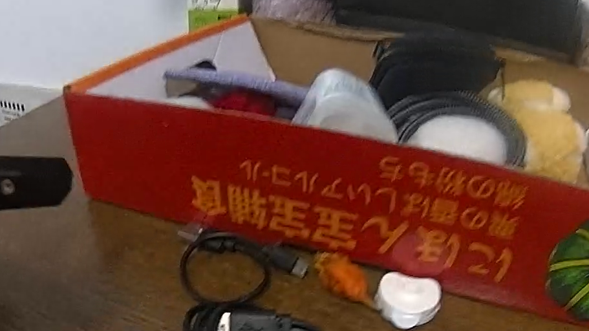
Calculate the distance from the bottle seen at (x=342, y=103) to the box seen at (x=374, y=198). Give it in centimetres.
About 5.4 centimeters
Who's farther from the camera here, the yellow plush seen at (x=547, y=132) or the box seen at (x=374, y=198)?
The yellow plush
Which is further off, the white clip seen at (x=408, y=296) or the purple cloth seen at (x=232, y=78)?
The purple cloth
Which one is farther, camera-wise: the black pouch seen at (x=434, y=59) or the orange trinket seen at (x=342, y=274)?
The black pouch
width of the white clip seen at (x=408, y=296) in centimetres?
About 2.9 centimeters
